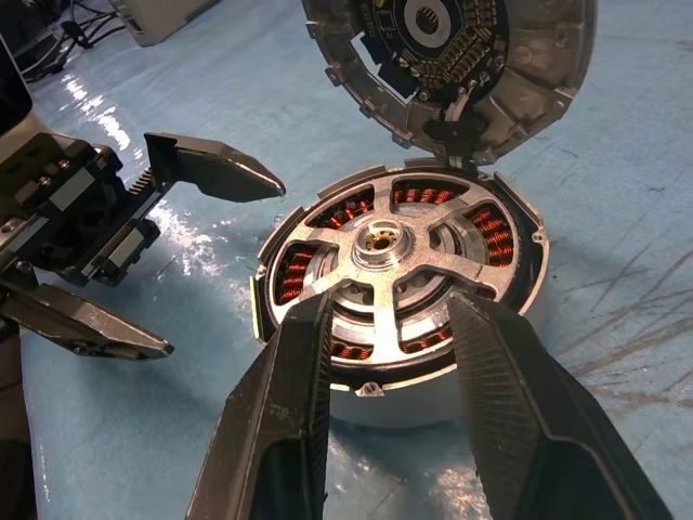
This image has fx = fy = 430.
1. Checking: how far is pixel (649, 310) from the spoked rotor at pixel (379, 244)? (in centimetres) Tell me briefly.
Best guess: 8.3 cm.
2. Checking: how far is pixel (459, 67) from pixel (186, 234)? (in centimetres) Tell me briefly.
Best guess: 18.0 cm.
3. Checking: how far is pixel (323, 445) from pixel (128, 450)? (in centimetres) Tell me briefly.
Best guess: 12.7 cm.
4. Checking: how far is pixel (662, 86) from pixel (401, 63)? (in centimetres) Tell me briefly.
Best guess: 13.3 cm.
